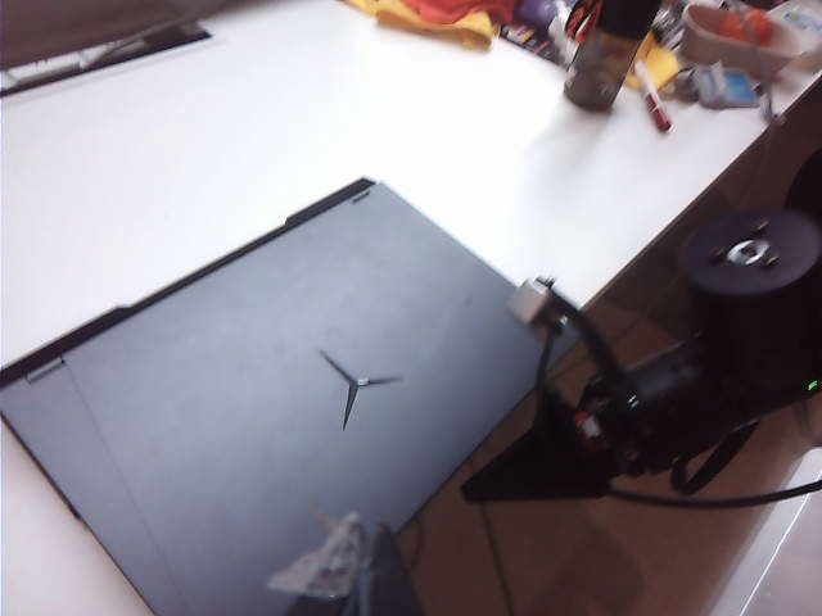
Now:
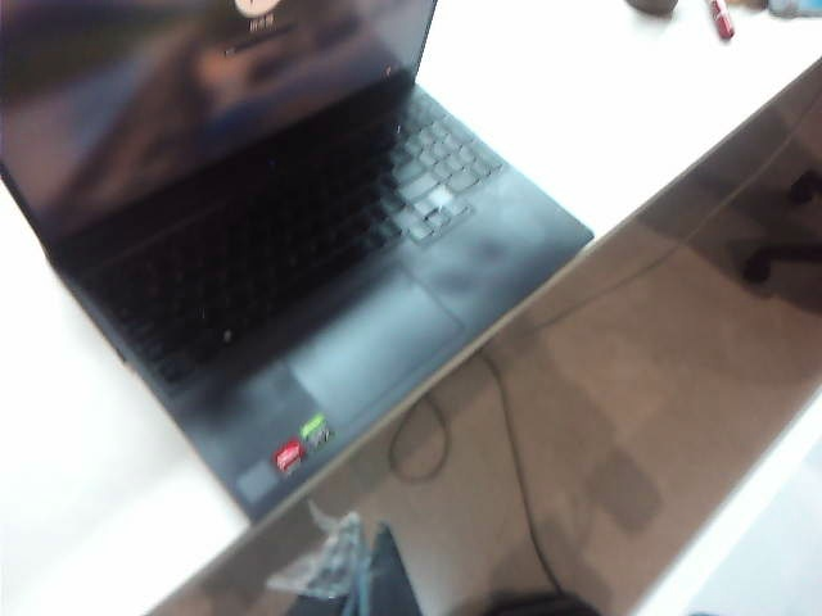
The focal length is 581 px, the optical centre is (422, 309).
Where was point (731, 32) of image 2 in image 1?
[667, 124]
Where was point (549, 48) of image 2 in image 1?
[498, 144]
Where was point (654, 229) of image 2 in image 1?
[617, 305]
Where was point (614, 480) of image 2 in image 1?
[595, 564]
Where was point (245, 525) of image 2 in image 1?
out of view
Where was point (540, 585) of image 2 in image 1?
out of view
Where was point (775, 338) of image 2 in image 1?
hidden
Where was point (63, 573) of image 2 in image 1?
out of view
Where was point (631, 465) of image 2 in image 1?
[611, 546]
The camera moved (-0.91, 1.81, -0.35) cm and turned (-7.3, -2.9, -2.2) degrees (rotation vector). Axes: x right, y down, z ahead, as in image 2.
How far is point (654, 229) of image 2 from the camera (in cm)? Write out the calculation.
Same point in image 1: (617, 305)
Lens distortion: small
With the camera's turn undone = (617, 305) rotated by (7.3, 2.9, 2.2) degrees = (654, 238)
Shift in y = 238 - 229 = 9 px, too small to triangulate
Estimated depth ≈ 159.6 cm
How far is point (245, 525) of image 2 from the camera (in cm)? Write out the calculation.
Same point in image 1: out of view, so can't triangulate
Estimated depth ≈ 35.8 cm
